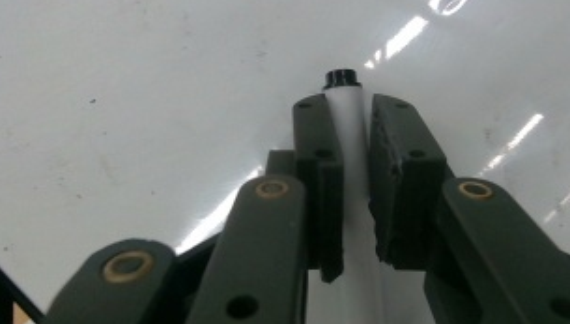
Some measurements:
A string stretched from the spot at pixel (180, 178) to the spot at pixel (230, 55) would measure 4 centimetres.
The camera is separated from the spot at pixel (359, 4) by 11 centimetres.
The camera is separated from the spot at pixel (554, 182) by 10 centimetres.
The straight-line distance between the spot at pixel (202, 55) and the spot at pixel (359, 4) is 5 centimetres.
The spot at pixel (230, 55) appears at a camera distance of 11 centimetres.
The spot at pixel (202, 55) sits 11 centimetres from the camera.
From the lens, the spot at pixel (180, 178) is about 11 centimetres away.
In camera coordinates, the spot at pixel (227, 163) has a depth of 11 centimetres.
